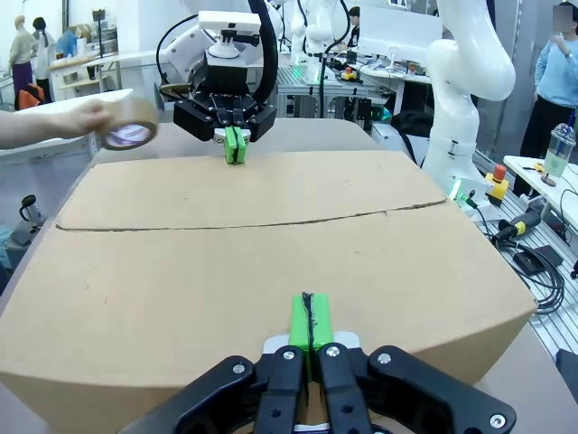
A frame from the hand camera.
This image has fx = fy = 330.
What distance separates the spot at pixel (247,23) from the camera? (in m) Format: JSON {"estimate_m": 0.34}
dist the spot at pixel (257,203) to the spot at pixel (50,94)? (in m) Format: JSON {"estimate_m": 4.80}
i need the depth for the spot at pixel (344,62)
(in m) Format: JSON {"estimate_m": 2.38}
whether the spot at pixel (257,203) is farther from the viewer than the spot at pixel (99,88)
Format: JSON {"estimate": false}
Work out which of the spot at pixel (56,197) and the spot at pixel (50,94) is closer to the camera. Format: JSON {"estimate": "spot at pixel (56,197)"}
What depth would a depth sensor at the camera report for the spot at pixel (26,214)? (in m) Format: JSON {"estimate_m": 1.08}
